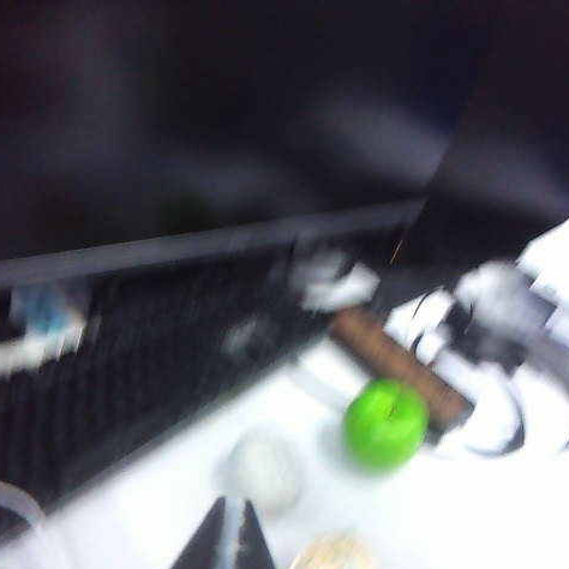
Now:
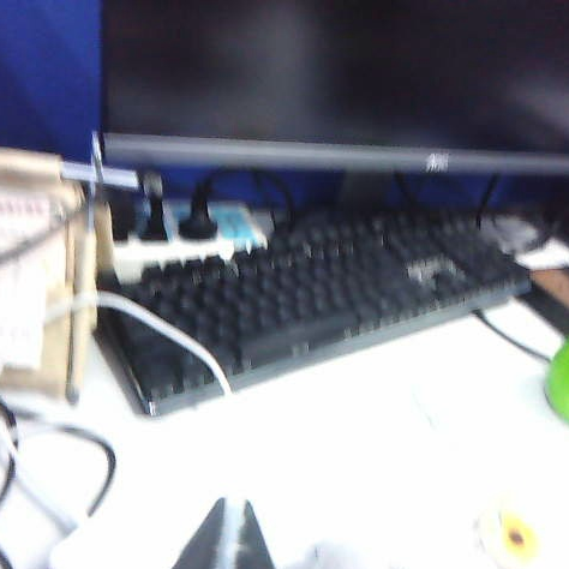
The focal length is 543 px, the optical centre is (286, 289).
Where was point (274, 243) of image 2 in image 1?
[89, 333]
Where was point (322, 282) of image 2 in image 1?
[140, 373]
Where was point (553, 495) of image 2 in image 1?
[352, 542]
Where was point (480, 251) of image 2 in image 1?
[290, 303]
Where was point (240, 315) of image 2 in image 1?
[54, 434]
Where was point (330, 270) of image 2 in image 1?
[148, 357]
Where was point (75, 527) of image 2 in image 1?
out of view
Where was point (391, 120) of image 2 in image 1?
[188, 215]
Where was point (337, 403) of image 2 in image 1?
[163, 498]
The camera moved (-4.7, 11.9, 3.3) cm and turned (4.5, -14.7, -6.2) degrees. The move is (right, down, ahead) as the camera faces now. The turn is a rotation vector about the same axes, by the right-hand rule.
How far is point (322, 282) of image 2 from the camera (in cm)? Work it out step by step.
In image 1: (140, 373)
Lens distortion: small
Corrected for the turn = (140, 373) rotated by (-4.5, 14.7, 6.2) degrees = (271, 405)
Parallax in y = 405 - 282 = 123 px
Pixels from centre = 405 - 289 = 116 px
Depth = (focal length × move down - pixels from centre × move ahead) / parallax = (543 × 11.9 - 116 × 3.3) / 123 = (6461.7 - 382.8) / 123 = 6078.9 / 123 = 49.4 cm
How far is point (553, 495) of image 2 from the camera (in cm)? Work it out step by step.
In image 1: (352, 542)
Lens distortion: small
Corrected for the turn = (352, 542) rotated by (-4.5, 14.7, 6.2) degrees = (473, 628)
Parallax in y = 628 - 495 = 133 px
Pixels from centre = 628 - 289 = 339 px
Depth = (focal length × move down - pixels from centre × move ahead) / parallax = (543 × 11.9 - 339 × 3.3) / 133 = (6461.7 - 1118.7) / 133 = 5343 / 133 = 40.2 cm
